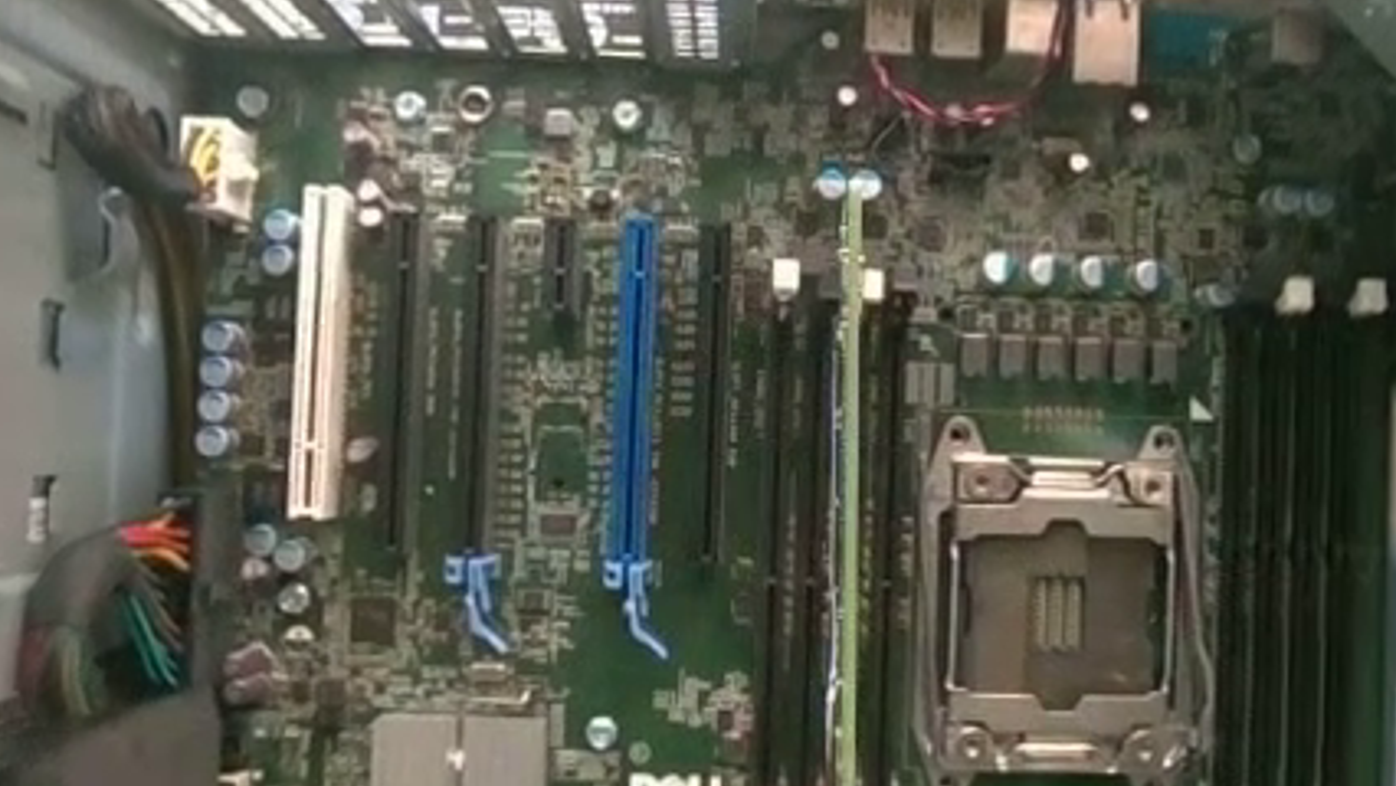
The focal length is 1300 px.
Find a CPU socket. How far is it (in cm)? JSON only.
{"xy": [1063, 646], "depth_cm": 34.8}
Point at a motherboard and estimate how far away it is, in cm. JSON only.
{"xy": [752, 460], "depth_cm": 35.0}
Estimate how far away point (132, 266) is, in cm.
31.8
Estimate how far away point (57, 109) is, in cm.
28.1
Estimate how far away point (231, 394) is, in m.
0.34
